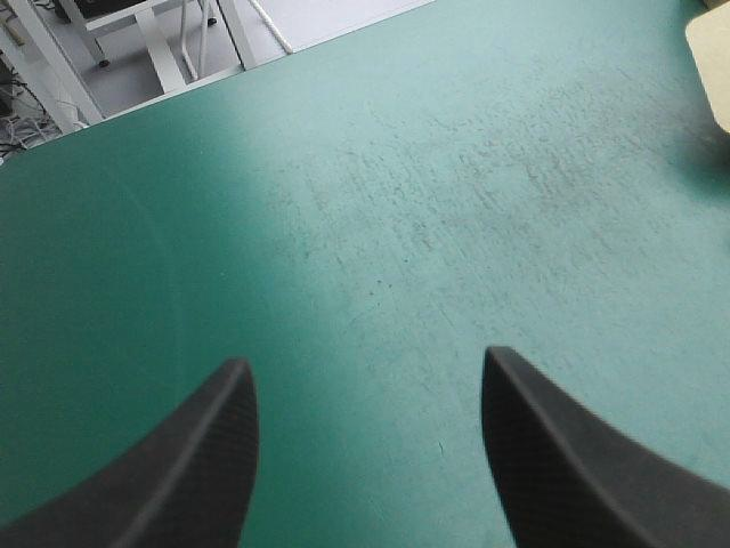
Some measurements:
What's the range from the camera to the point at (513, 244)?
Looks like 18.5 in.
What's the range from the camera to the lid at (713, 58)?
Looks like 19.0 in.
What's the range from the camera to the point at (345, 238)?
Looks like 20.2 in.
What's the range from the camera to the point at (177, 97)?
Looks like 29.4 in.
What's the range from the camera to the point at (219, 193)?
Looks like 23.4 in.
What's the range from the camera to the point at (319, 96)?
Looks like 26.9 in.
